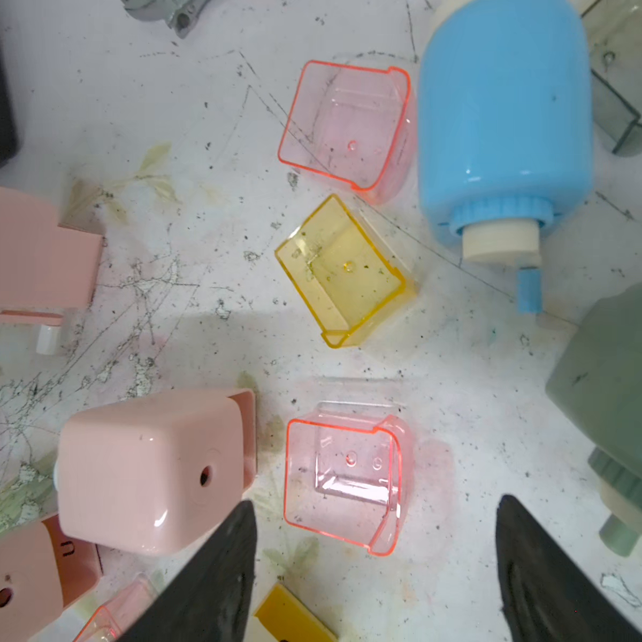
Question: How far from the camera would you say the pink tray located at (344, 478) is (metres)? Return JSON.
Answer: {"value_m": 0.206}

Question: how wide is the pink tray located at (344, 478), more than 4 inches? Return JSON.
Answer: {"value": false}

